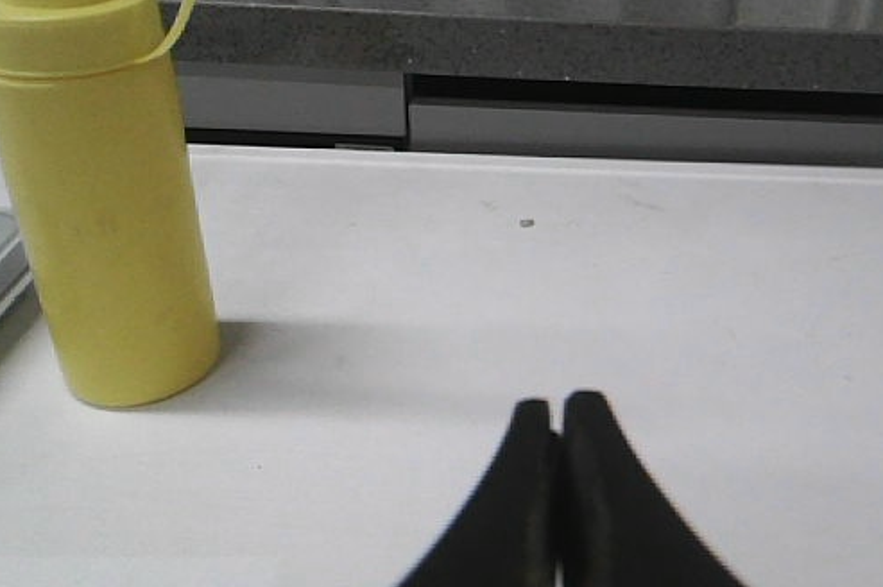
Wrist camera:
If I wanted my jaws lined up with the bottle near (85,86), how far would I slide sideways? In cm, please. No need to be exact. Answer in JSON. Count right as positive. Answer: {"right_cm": -16}
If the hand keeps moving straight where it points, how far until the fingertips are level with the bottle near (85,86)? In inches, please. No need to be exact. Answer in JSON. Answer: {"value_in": 7}
